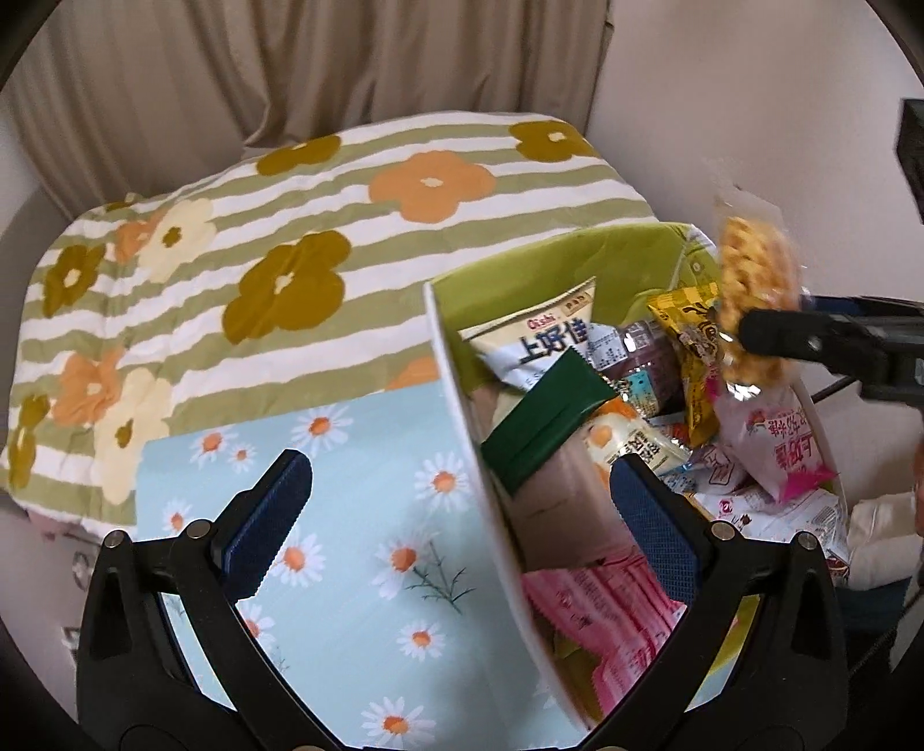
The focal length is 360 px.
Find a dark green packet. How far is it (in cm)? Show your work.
Pixel: (543, 416)
Edges: (521, 400), (563, 444)
Size in the image = sqrt((563 - 521)^2 + (444 - 400)^2) = 61 px
Physical size ≈ 4.2 cm
Depth = focal length * physical size / size in the image = 360 * 4.2 / 61 = 24.8 cm
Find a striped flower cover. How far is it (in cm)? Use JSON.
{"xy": [289, 231], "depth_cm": 77.9}
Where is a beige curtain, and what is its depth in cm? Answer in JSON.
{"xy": [347, 64], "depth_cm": 84.6}
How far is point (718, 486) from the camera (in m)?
0.212
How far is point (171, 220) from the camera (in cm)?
79.6
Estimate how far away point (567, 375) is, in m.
0.233
